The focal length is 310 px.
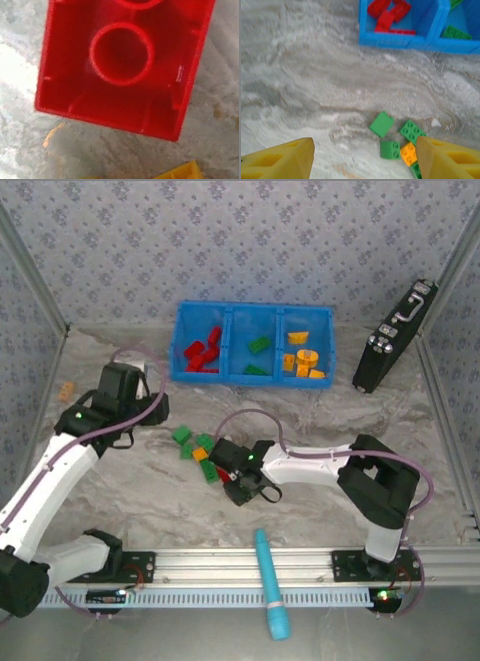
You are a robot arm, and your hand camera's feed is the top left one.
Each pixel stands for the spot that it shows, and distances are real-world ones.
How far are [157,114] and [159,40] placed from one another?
0.069 feet

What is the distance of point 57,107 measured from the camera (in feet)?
0.221

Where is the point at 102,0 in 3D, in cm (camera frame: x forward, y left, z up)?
(8.0, 0.4, 2.3)

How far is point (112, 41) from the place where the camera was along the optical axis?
75 mm

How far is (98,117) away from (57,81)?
0.038 ft

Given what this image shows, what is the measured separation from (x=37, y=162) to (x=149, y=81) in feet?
0.142

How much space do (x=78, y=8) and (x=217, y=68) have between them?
0.040 m

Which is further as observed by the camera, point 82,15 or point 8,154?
point 8,154

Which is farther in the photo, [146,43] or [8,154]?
[8,154]

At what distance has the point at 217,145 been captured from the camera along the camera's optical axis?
8.9 centimetres

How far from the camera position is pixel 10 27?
88mm

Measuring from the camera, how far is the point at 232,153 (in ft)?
0.290

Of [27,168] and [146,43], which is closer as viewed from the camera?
[146,43]

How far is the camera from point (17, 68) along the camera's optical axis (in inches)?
3.58

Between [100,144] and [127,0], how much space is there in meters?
0.048

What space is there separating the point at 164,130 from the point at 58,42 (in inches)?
1.15

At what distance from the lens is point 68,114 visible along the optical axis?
6.7cm

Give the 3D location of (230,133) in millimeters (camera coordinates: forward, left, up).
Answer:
(87, -33, -13)

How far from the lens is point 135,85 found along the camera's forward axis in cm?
8.4

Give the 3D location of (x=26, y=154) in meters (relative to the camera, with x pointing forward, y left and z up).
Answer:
(0.098, 0.028, -0.020)

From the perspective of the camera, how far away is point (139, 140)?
92mm
